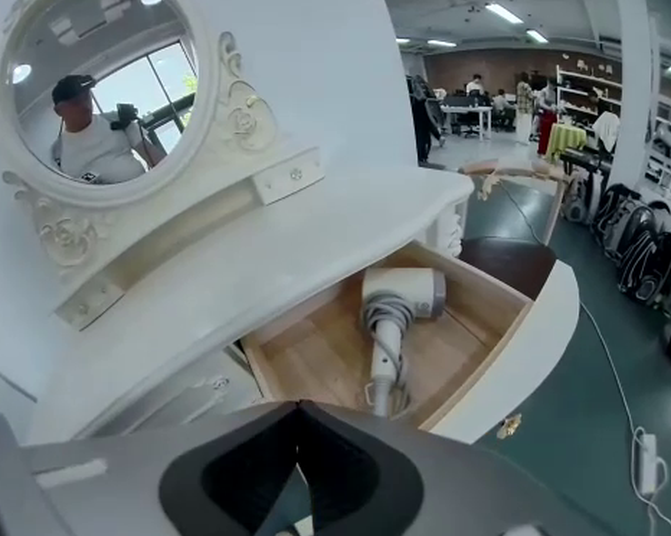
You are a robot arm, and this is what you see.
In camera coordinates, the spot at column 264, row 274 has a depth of 29.0 cm.
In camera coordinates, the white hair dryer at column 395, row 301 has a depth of 28.9 cm.
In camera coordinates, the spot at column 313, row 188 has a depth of 51.7 cm.
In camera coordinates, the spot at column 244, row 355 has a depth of 28.1 cm.
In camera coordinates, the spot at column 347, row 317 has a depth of 36.8 cm.
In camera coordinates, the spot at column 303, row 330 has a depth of 36.2 cm.
